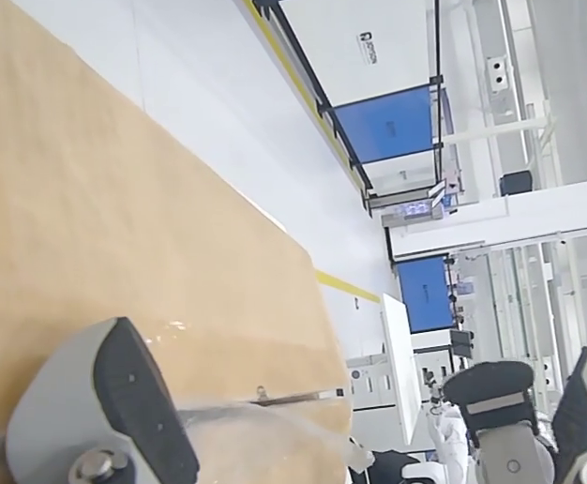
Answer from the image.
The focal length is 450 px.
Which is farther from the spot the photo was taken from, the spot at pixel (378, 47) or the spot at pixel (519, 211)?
Between the spot at pixel (378, 47) and the spot at pixel (519, 211), the object deeper in the scene is the spot at pixel (519, 211).
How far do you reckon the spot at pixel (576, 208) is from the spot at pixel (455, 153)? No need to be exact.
As the crow flies, the spot at pixel (576, 208) to the spot at pixel (455, 153) is 6 ft.
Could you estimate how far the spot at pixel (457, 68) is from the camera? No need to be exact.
Looking through the camera, the spot at pixel (457, 68) is about 19 ft away.
